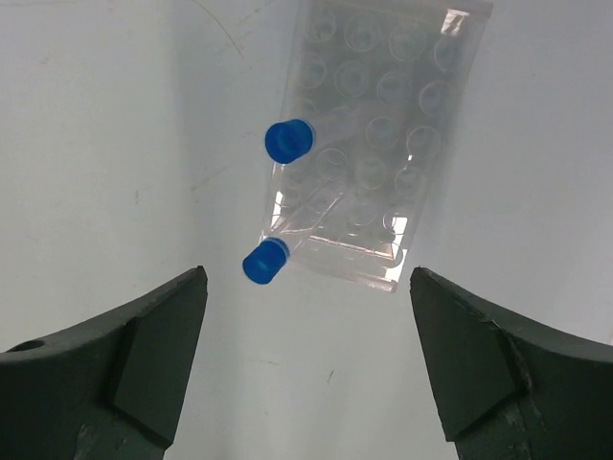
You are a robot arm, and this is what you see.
the surface at [64, 323] to the surface at [265, 408] straight line: 17 cm
the surface at [265, 408] camera range: 28 cm
the surface at [163, 53] camera distance: 20 cm
depth of the surface at [241, 356]: 27 cm
real distance the surface at [163, 53] to the surface at [533, 422]: 22 cm
the surface at [533, 422] compared to the surface at [581, 202], nearer: the surface at [533, 422]
